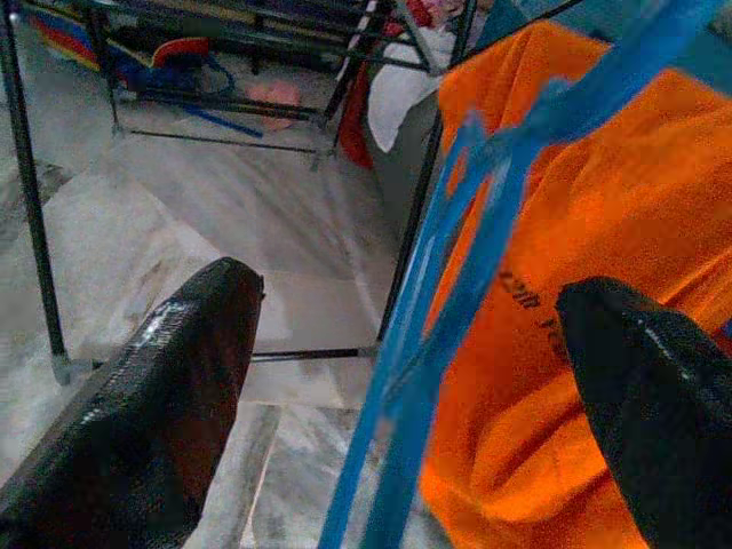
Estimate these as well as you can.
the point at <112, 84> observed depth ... 105.9 cm
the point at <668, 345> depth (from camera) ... 6.7 cm
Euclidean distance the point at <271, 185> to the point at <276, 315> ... 36.6 cm
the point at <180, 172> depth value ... 105.6 cm
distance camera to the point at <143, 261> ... 89.3 cm
